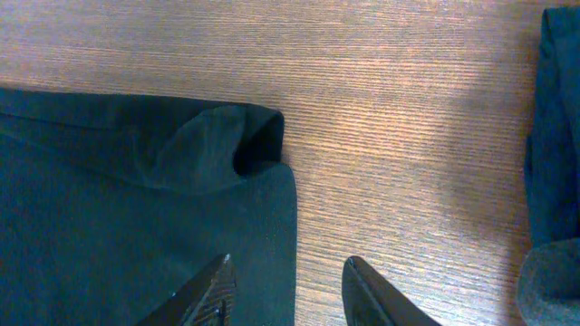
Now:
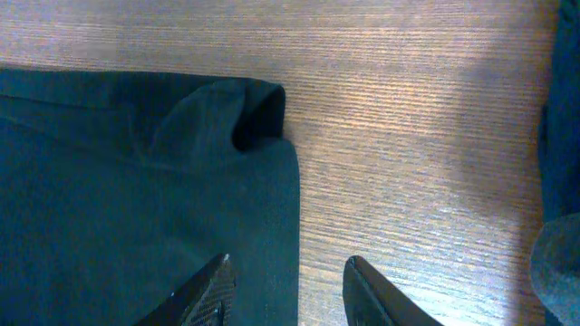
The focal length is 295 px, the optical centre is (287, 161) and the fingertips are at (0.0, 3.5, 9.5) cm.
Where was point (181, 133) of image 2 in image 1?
[183, 155]
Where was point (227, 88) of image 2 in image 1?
[228, 113]
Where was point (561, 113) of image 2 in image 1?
[544, 143]
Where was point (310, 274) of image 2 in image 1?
[306, 296]
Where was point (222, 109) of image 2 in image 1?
[224, 133]
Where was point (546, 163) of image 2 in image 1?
[532, 191]
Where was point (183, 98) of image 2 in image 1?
[187, 121]
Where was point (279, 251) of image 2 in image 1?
[276, 272]
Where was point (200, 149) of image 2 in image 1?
[202, 171]
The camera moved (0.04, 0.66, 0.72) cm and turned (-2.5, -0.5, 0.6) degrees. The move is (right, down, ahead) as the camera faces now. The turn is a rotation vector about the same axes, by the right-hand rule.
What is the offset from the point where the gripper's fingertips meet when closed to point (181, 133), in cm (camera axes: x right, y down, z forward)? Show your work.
Same point in image 1: (183, 155)
Lens distortion: small
With the camera's turn undone = (183, 155) rotated by (2.5, 0.5, -0.6) degrees = (186, 143)
Parallax in y = 143 - 133 = 10 px
Pixels from centre = 143 - 161 = -18 px
Depth = (focal length × move down - pixels from centre × move ahead) / parallax = (295 × 0.66 - (-18) × 0.72) / 10 = (194.7 - (-12.96)) / 10 = 207.66 / 10 = 20.8 cm
Right of the camera = (x - centre x) × depth / focal length = (181 - 287) × 20.8 / 295 = -7.5 cm
Down from the camera = (y - centre y) × depth / focal length = (133 - 161) × 20.8 / 295 = -2.0 cm
From the fingertips = (right, down, depth) - fingertips = (-7.5, -2.0, 20.8) - (0.0, 3.5, 9.5) = (-7.5, -5.5, 11.3) cm
Would closing now pinch that exact spot? no
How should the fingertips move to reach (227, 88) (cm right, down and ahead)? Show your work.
Same point in image 1: (228, 113)
Lens distortion: small
With the camera's turn undone = (228, 113) rotated by (2.5, 0.5, -0.6) degrees = (230, 100)
Parallax in y = 100 - 88 = 12 px
Pixels from centre = 100 - 161 = -61 px
Depth = (focal length × move down - pixels from centre × move ahead) / parallax = (295 × 0.66 - (-61) × 0.72) / 12 = (194.7 - (-43.92)) / 12 = 238.62 / 12 = 19.9 cm
Right of the camera = (x - centre x) × depth / focal length = (227 - 287) × 19.9 / 295 = -4.0 cm
Down from the camera = (y - centre y) × depth / focal length = (88 - 161) × 19.9 / 295 = -4.9 cm
From the fingertips = (right, down, depth) - fingertips = (-4.0, -4.9, 19.9) - (0.0, 3.5, 9.5) = (-4.0, -8.4, 10.4) cm
Would closing now pinch that exact spot? no
